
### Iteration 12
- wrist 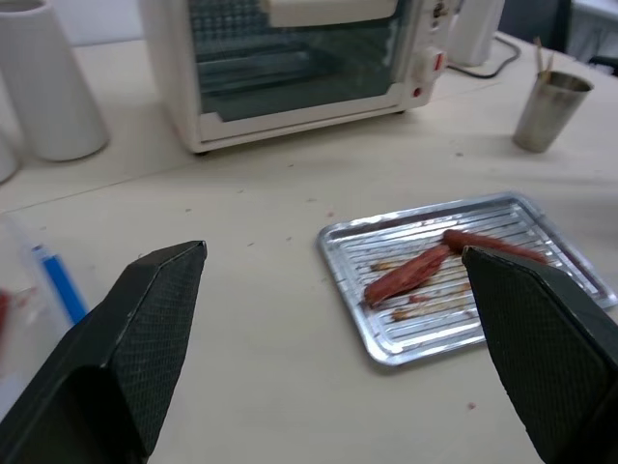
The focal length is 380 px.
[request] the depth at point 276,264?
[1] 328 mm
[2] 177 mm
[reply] 1
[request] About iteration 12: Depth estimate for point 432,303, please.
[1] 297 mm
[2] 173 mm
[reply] 1
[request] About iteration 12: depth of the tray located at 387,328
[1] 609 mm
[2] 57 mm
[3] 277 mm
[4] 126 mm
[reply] 3

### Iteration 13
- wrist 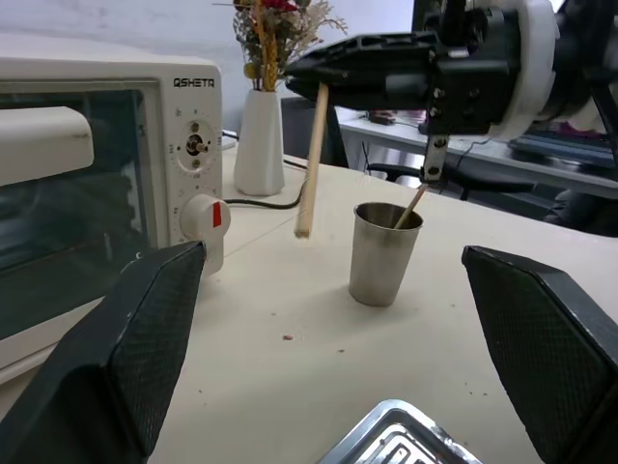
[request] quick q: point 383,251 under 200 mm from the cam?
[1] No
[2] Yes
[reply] 1
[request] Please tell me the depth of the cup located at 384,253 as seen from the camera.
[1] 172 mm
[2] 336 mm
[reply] 2
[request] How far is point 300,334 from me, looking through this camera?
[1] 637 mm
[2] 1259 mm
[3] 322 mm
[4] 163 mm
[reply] 3

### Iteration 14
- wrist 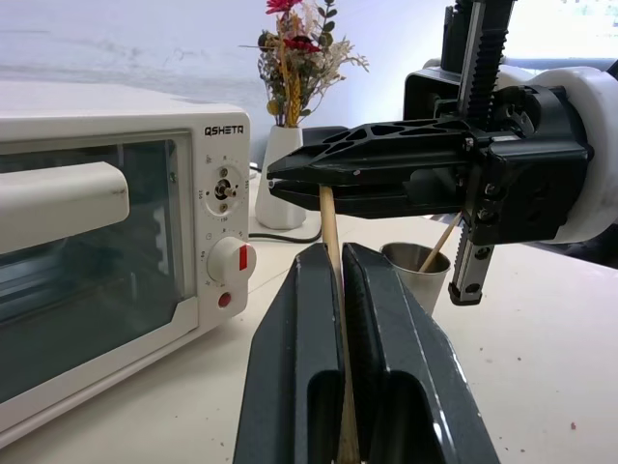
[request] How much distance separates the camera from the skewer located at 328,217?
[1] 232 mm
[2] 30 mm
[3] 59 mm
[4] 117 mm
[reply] 4
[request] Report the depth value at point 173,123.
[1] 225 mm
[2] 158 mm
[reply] 1
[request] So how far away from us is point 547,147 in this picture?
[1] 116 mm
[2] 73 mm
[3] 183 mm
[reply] 1

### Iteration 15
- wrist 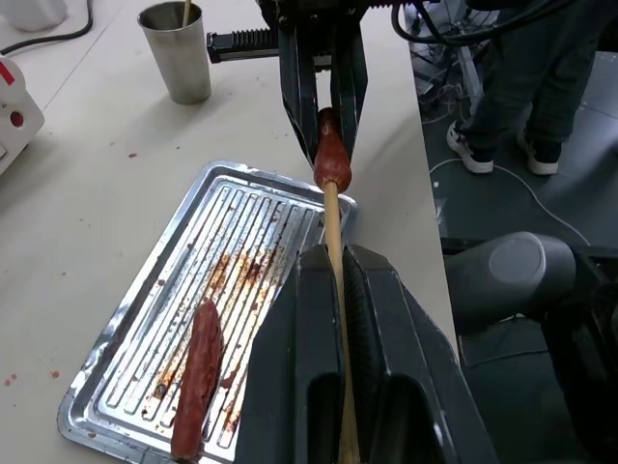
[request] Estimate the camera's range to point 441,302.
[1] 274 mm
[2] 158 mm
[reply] 1
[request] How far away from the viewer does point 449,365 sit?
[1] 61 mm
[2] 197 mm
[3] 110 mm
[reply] 1
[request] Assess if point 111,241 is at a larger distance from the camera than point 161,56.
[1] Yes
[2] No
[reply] 2
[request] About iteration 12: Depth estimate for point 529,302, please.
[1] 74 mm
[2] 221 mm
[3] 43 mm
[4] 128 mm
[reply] 1
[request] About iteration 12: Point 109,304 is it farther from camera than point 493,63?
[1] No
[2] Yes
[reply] 1
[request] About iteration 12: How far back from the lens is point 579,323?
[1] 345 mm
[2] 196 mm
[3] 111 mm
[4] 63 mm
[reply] 4
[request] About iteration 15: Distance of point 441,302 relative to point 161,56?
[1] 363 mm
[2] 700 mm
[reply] 1
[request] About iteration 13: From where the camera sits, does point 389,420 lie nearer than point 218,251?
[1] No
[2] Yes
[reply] 2
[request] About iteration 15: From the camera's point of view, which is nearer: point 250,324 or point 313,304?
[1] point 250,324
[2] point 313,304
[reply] 2
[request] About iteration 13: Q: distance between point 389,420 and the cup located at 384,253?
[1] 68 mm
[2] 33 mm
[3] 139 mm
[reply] 3
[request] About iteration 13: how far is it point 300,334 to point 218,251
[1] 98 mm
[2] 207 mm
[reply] 1
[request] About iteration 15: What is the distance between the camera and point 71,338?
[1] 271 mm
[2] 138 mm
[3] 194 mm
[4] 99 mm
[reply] 1
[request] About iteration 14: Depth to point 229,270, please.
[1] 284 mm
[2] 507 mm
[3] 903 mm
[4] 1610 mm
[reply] 1
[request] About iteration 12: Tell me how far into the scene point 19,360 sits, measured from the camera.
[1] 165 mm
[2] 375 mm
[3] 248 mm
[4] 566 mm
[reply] 3
